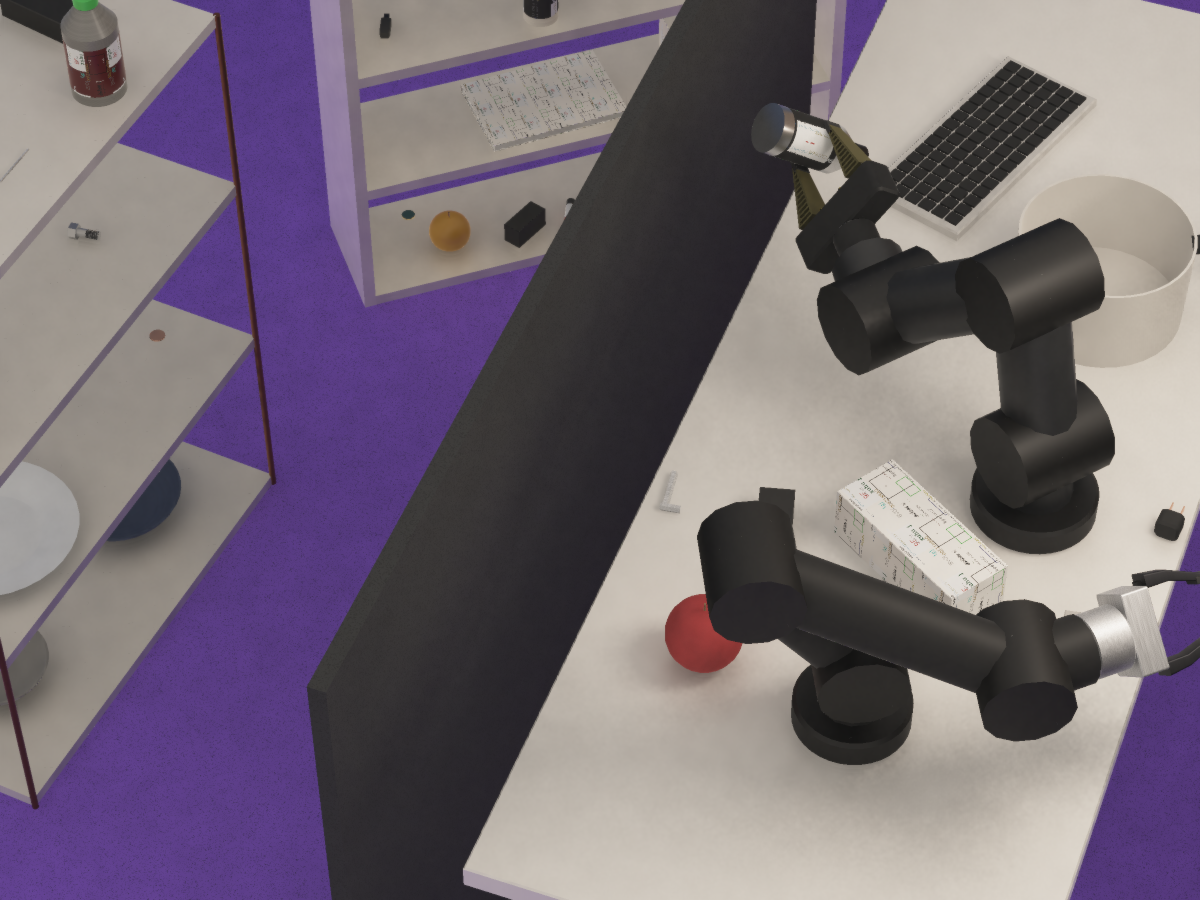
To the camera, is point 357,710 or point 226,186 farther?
point 226,186

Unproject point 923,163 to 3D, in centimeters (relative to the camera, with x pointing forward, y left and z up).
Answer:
(383.2, -38.6, 34.2)

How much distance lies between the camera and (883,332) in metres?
3.394

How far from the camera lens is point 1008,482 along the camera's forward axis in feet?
11.121

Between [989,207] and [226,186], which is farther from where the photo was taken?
[226,186]

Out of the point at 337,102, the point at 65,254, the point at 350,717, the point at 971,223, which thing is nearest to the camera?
the point at 350,717

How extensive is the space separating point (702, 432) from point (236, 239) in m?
1.605

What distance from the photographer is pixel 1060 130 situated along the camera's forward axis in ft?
12.711

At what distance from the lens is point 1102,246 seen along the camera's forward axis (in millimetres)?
3752

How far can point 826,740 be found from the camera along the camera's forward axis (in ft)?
10.632

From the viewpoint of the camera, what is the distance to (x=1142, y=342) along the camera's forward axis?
11.842 feet

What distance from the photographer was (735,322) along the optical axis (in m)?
3.680

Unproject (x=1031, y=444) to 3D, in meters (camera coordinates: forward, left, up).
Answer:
(3.350, -0.450, 0.006)

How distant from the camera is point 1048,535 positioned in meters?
3.421

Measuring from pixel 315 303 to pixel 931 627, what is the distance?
1.991 m

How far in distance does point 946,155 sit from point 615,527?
609mm

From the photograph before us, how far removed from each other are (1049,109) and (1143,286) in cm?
30.2
